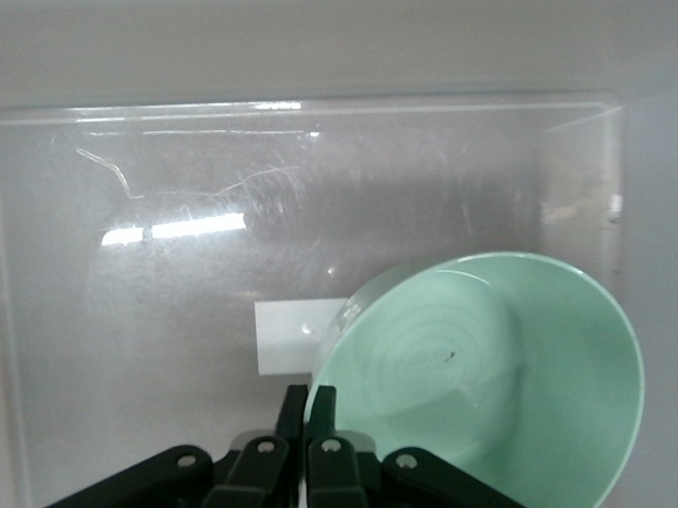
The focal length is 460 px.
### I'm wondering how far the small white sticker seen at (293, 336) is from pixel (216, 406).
5.1 cm

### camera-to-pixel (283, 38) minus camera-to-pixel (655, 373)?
-3.0 cm

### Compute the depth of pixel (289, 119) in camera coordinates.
20.9 cm

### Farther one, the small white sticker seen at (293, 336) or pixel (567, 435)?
the small white sticker seen at (293, 336)

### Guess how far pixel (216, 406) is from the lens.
21.9 cm

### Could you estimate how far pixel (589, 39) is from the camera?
19.5 cm

